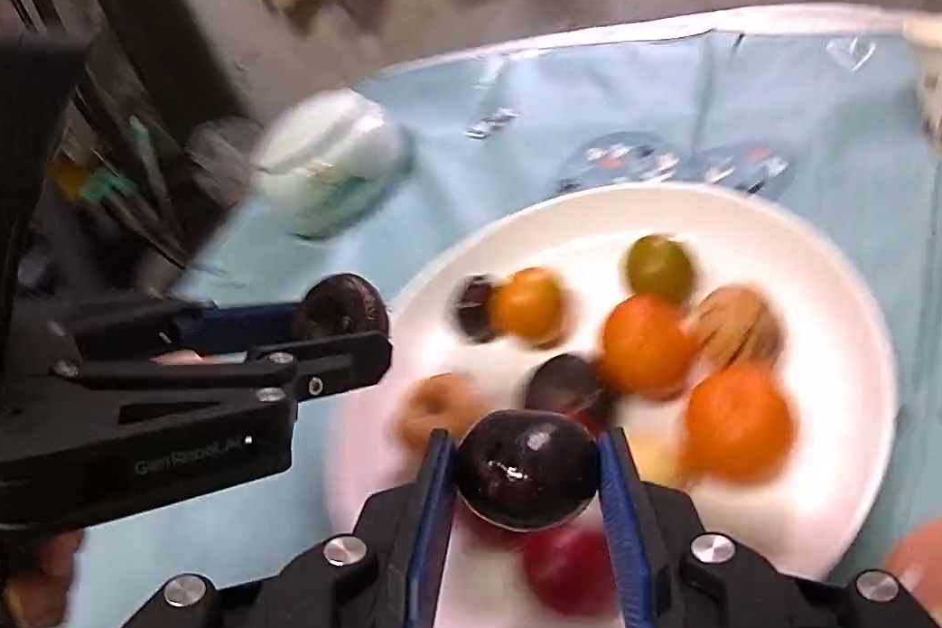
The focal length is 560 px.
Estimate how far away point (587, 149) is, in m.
0.397
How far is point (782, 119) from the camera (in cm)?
34.5
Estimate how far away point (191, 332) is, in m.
0.167
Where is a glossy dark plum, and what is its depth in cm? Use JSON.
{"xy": [530, 479], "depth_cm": 11.0}
